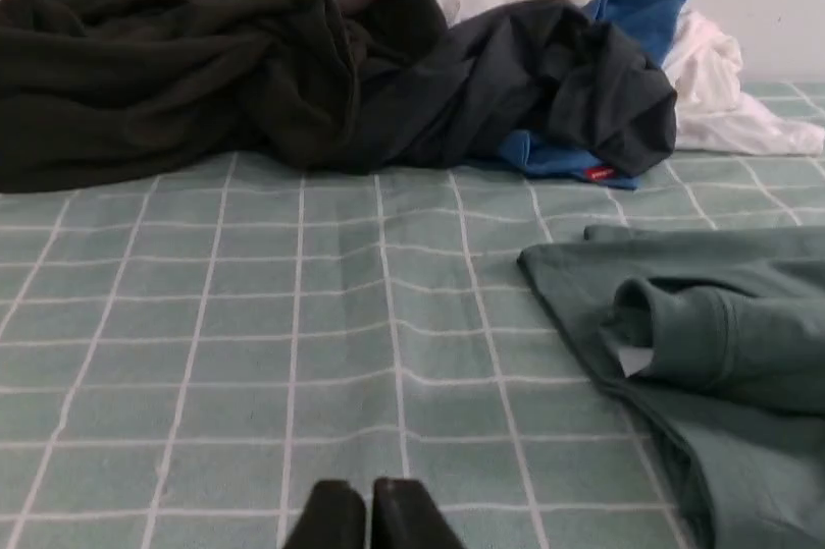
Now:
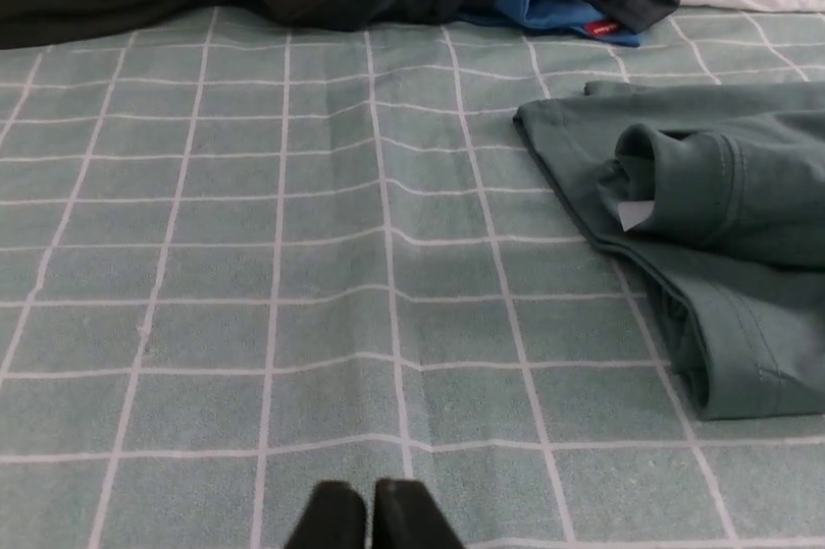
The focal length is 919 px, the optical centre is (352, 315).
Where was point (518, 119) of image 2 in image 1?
[522, 261]
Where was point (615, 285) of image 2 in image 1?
[620, 426]
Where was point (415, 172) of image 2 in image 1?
[424, 313]
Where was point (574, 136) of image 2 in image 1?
[576, 279]
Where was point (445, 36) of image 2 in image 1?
[450, 180]
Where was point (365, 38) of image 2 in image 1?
[375, 181]
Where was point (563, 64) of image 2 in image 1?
[563, 207]
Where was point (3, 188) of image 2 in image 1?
[29, 329]
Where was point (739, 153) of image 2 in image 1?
[732, 309]
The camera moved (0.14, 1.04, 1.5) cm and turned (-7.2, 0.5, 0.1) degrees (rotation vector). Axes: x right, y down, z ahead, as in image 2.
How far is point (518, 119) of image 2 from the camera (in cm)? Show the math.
Same point in image 1: (522, 261)
Lens distortion: small
Corrected for the turn = (522, 261) rotated by (7.2, -0.5, -0.1) degrees = (516, 144)
Disparity in y = 144 − 119 = 25 px
Pixels from centre = 144 − 315 = -171 px
Depth = (focal length × move down − pixels from centre × move ahead) ÷ disparity = (919 × 1.04 − (-171) × 1.5) ÷ 25 = (955.76 − (-256.5)) ÷ 25 = 1212.26 ÷ 25 = 48.5 cm
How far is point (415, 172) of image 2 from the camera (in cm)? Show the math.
Same point in image 1: (424, 313)
Lens distortion: small
Corrected for the turn = (424, 313) rotated by (7.2, -0.5, -0.1) degrees = (416, 197)
Disparity in y = 197 − 172 = 25 px
Pixels from centre = 197 − 315 = -118 px
Depth = (focal length × move down − pixels from centre × move ahead) ÷ disparity = (919 × 1.04 − (-118) × 1.5) ÷ 25 = (955.76 − (-177)) ÷ 25 = 1132.76 ÷ 25 = 45.3 cm
